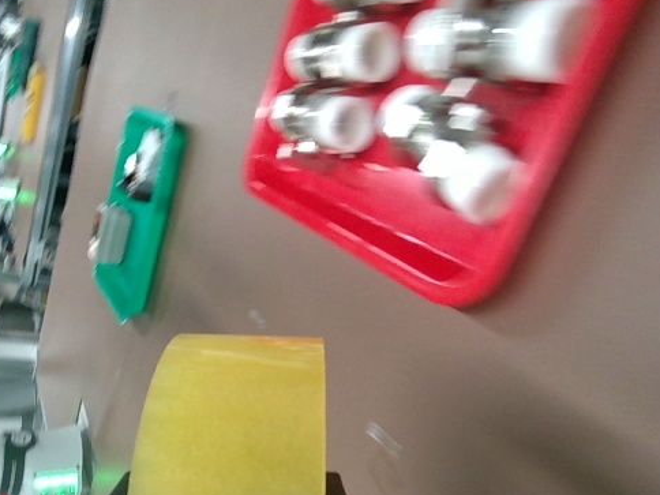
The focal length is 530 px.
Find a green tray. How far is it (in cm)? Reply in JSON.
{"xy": [112, 282], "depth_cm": 96.1}
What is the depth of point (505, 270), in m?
0.315
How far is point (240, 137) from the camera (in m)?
0.631
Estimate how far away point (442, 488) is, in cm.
33.6
